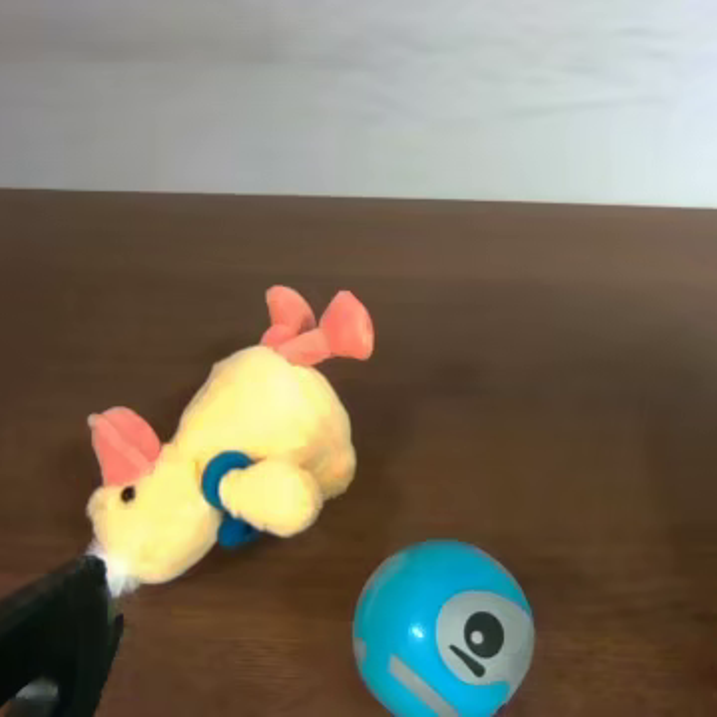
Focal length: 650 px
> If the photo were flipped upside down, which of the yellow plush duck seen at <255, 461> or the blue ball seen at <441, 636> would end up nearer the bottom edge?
the yellow plush duck
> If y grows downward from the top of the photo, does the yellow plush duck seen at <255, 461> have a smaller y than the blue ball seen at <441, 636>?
yes
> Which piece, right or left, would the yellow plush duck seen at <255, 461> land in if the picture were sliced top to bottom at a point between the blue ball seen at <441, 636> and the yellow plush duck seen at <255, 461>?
left
